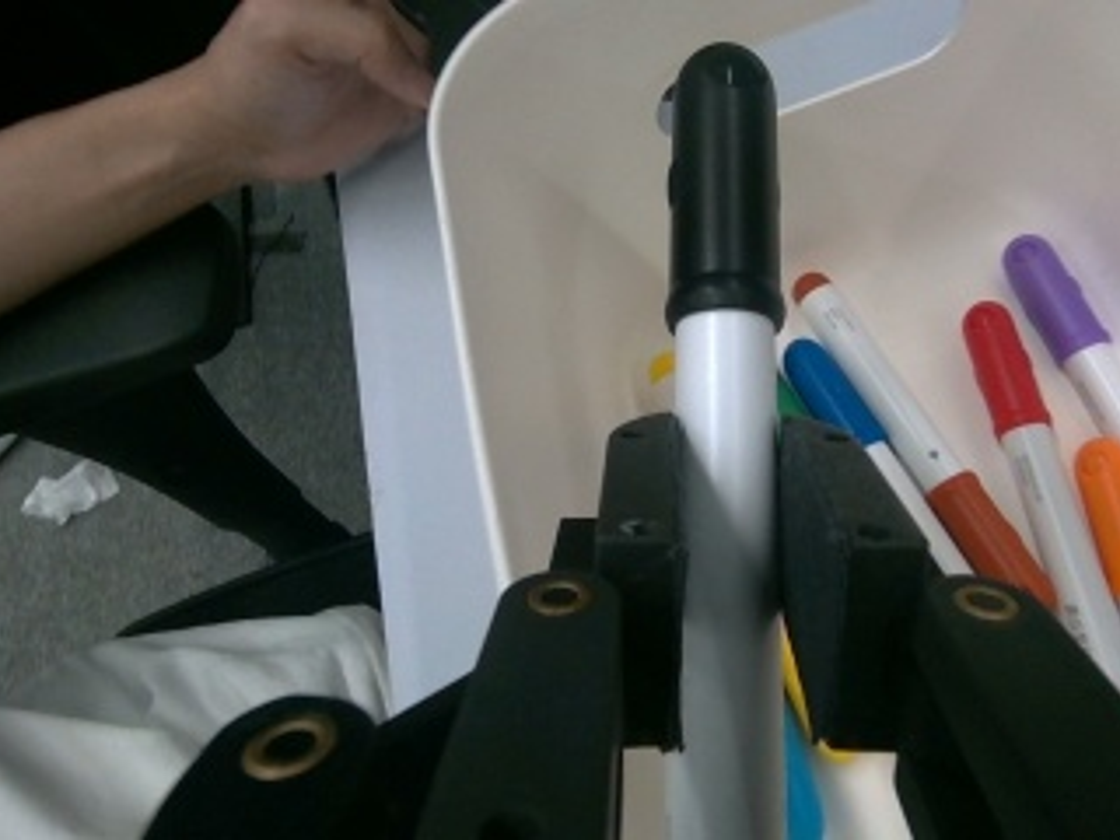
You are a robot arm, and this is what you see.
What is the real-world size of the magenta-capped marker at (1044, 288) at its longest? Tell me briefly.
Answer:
Looks like 1.7 inches.
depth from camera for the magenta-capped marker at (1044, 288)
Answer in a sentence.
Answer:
I'd say 9.7 inches.
